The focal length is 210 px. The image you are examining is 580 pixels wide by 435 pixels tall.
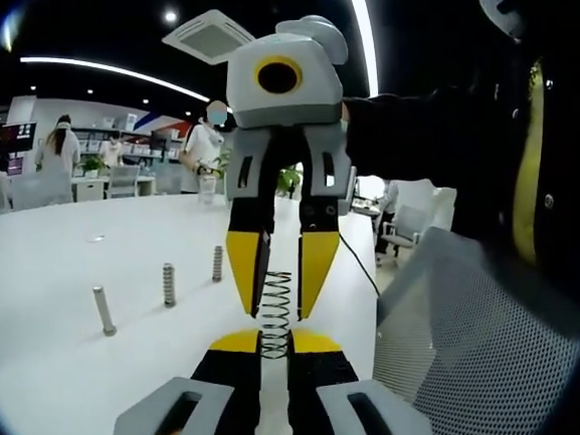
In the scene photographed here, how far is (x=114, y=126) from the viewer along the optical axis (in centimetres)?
333.4

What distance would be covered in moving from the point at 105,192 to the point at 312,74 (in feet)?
10.211

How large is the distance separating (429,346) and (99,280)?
0.454 m

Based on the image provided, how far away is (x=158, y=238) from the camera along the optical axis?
0.452m

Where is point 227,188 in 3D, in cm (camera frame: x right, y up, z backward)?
(-4.1, 2.0, -13.6)

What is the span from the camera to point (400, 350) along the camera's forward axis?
20.1 cm

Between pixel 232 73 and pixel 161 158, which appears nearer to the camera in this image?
pixel 232 73

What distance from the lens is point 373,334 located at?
24.2cm

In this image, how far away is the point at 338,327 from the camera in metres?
0.253

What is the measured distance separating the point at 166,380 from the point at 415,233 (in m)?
3.632

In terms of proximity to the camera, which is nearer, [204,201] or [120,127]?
[204,201]

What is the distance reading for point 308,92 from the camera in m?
0.116

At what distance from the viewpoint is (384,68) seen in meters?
2.246

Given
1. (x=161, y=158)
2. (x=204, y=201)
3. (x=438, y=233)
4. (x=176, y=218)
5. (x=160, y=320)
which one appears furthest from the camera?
(x=161, y=158)

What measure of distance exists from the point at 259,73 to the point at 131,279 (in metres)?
0.326

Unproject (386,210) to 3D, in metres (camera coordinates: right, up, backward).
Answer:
(1.624, 0.137, -3.314)

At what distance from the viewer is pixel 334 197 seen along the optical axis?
0.123m

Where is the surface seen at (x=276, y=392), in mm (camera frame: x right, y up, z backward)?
(-9, -152, -139)

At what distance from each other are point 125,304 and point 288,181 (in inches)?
32.56

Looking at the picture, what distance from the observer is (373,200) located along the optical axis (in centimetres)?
337.0

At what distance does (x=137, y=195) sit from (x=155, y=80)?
2.166m

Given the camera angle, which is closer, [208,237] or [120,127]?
[208,237]

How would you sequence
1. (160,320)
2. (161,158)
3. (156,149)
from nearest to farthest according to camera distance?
1. (160,320)
2. (156,149)
3. (161,158)
